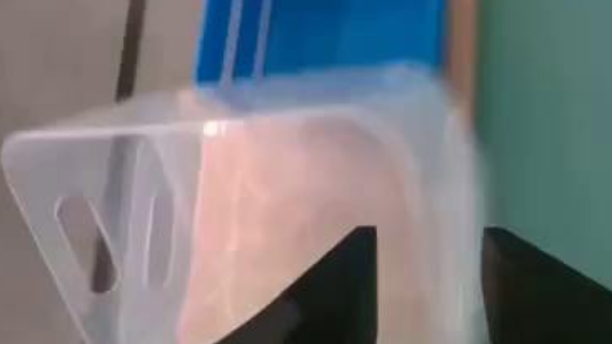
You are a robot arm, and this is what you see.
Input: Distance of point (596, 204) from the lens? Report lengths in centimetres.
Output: 30.7 centimetres
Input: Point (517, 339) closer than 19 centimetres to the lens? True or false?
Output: true
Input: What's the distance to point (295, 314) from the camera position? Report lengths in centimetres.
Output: 7.0 centimetres
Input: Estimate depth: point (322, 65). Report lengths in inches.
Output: 14.4 inches
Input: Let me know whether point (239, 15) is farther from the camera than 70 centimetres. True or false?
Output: false
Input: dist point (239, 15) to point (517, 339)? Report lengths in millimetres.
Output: 314 millimetres
